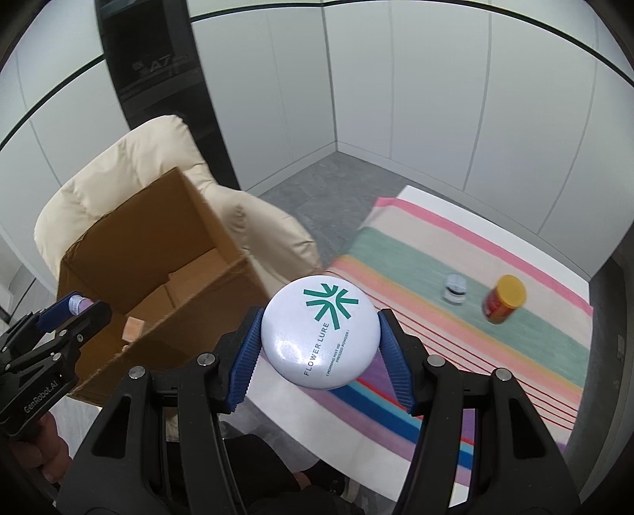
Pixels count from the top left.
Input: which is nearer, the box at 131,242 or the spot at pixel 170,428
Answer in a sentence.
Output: Of the box at 131,242 and the spot at pixel 170,428, the lower depth value goes to the spot at pixel 170,428.
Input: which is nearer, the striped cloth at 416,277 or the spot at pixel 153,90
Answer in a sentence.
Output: Of the striped cloth at 416,277 and the spot at pixel 153,90, the lower depth value goes to the striped cloth at 416,277.
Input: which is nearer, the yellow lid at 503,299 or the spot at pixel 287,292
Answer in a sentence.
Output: Of the yellow lid at 503,299 and the spot at pixel 287,292, the lower depth value goes to the spot at pixel 287,292.
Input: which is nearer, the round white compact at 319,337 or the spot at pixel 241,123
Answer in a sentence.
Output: Of the round white compact at 319,337 and the spot at pixel 241,123, the lower depth value goes to the round white compact at 319,337.
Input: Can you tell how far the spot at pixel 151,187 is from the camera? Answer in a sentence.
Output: From where the picture was taken, the spot at pixel 151,187 is about 0.343 m away.
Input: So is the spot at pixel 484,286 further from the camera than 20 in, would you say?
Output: no
